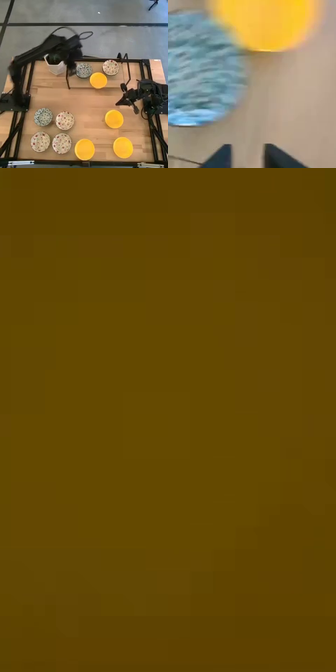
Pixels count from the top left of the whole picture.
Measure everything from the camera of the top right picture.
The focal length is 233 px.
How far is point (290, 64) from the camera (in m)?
0.352
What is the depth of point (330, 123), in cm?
35.6
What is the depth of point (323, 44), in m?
0.353
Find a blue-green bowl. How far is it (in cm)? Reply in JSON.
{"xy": [185, 67], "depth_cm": 25.9}
